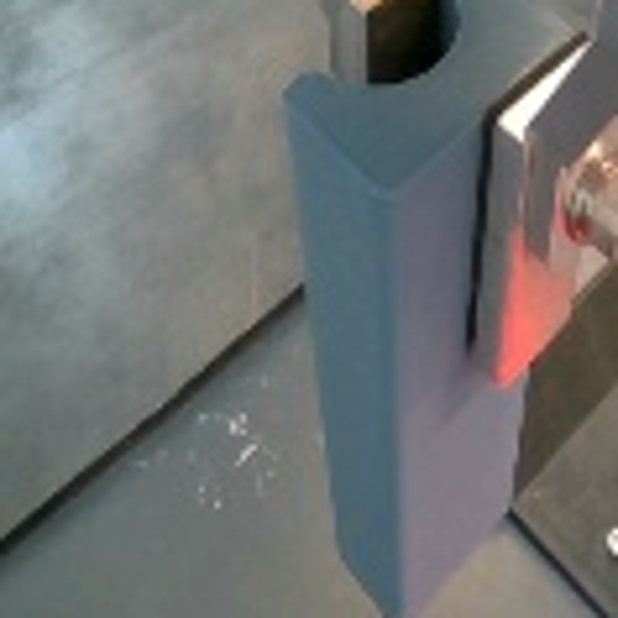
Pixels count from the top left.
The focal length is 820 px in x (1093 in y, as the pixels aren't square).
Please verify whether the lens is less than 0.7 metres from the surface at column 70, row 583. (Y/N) Y
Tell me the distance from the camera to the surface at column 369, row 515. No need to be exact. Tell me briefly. Looks like 0.18 metres.
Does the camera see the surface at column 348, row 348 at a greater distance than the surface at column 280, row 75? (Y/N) N
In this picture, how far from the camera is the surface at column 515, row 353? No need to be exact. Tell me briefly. 0.15 metres or so.
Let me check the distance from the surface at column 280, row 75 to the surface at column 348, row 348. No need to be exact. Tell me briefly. 0.31 metres or so.
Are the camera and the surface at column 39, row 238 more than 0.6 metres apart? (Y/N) N
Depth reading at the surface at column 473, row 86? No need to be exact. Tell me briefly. The depth is 0.13 metres.
